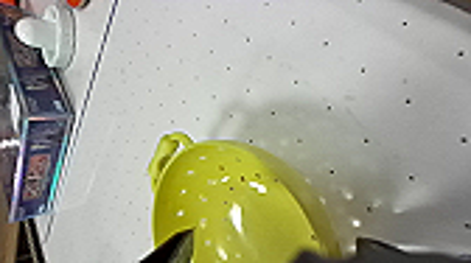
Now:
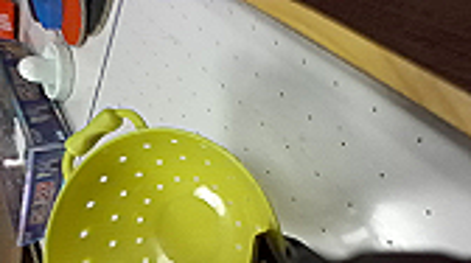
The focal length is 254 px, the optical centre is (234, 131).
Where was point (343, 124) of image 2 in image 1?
[411, 76]
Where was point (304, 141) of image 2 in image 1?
[352, 100]
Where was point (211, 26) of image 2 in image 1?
out of view
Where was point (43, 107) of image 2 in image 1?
[41, 76]
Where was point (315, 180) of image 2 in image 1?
[364, 149]
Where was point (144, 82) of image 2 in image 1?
[152, 42]
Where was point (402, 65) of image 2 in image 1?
out of view
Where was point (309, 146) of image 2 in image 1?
[359, 107]
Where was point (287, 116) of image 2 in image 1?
[331, 70]
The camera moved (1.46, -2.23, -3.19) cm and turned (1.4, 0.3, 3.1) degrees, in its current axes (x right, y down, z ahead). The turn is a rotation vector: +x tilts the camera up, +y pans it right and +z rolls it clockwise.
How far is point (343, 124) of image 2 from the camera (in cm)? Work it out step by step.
Match in image 1: (411, 76)
Lens distortion: small
Corrected for the turn = (411, 76) rotated by (-1.4, -0.3, -3.1) degrees = (405, 73)
Parallax in x = 405 − 343 = 62 px
Pixels from centre = 405 − 234 = 171 px
Depth = (focal length × move right − pixels from centre × move ahead) / parallax = (254 × 1.46 − 171 × (-3.19)) / 62 = (370.84 − (-545.49)) / 62 = 916.33 / 62 = 14.8 cm
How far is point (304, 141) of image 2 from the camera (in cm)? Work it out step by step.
Match in image 1: (352, 100)
Lens distortion: small
Corrected for the turn = (352, 100) rotated by (-1.4, -0.3, -3.1) degrees = (348, 100)
Parallax in x = 348 − 304 = 44 px
Pixels from centre = 348 − 234 = 114 px
Depth = (focal length × move right − pixels from centre × move ahead) / parallax = (254 × 1.46 − 114 × (-3.19)) / 44 = (370.84 − (-363.66)) / 44 = 734.5 / 44 = 16.7 cm
